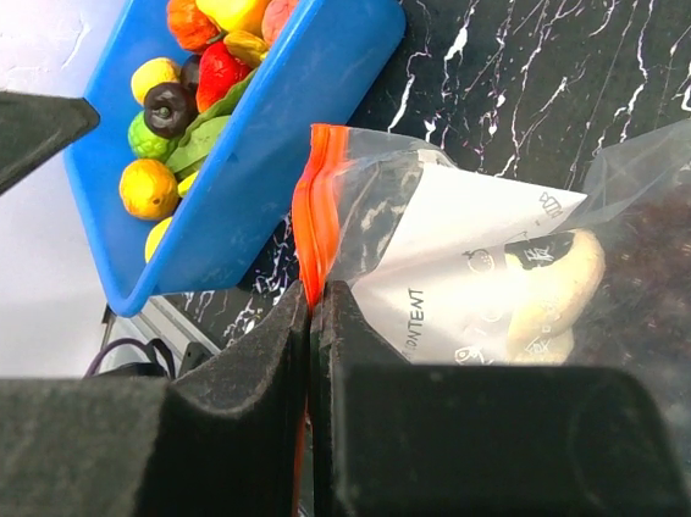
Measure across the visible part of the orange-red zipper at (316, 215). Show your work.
Physical span ≈ 1.1 cm
Endpoints: (292, 213), (337, 217)
Span in pixels = √((337 - 292)² + (217 - 213)²) = 45 px
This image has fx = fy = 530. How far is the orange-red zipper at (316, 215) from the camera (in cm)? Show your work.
Depth = focal length · physical span / span in pixels = 530 · 1.1 / 45 = 13.0 cm
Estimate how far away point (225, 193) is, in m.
0.45
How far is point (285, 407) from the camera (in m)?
0.09
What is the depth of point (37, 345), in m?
0.71
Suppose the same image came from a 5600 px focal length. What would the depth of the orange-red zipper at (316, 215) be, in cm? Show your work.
Depth = focal length · physical span / span in pixels = 5600 · 1.1 / 45 = 136.9 cm
